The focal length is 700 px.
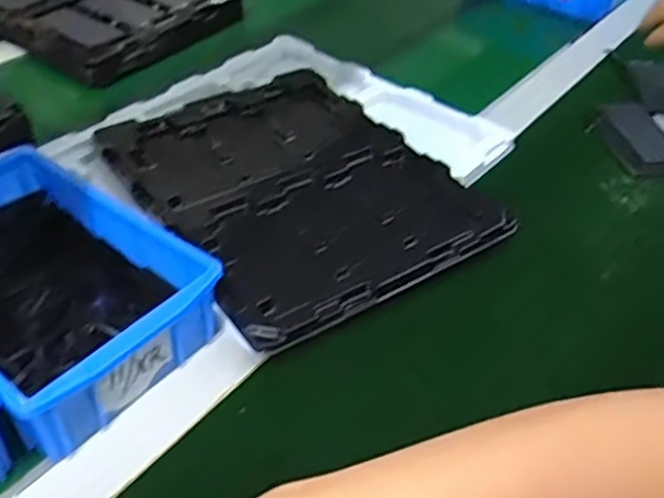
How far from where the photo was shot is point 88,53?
0.69 m

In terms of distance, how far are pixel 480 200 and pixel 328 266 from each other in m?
0.14

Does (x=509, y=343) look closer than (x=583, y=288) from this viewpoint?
No

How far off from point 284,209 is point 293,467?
0.947ft

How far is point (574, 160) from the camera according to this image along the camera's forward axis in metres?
0.61

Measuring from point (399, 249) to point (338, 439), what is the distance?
255mm

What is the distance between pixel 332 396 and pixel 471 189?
242 millimetres

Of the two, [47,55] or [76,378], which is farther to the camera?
[47,55]

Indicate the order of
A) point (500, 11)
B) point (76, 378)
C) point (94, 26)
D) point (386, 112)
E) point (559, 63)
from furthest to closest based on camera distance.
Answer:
point (500, 11) → point (559, 63) → point (94, 26) → point (386, 112) → point (76, 378)

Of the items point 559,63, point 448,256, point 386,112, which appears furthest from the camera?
point 559,63

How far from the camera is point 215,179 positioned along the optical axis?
539 millimetres

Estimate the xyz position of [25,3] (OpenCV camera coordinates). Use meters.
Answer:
(-0.340, -0.273, 0.778)

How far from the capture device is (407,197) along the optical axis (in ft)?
1.73

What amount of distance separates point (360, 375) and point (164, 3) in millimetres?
468

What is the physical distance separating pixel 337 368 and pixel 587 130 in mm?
320

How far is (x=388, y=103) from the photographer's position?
25.50 inches

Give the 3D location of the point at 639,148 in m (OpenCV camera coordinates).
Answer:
(0.271, -0.089, 0.617)

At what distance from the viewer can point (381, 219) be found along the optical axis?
51.2cm

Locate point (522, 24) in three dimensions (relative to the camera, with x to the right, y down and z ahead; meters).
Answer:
(0.255, -0.300, 0.937)

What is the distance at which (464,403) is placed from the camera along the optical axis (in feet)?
1.98

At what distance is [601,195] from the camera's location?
1.908 feet

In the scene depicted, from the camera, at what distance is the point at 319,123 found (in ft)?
2.01

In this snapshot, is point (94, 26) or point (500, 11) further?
point (500, 11)
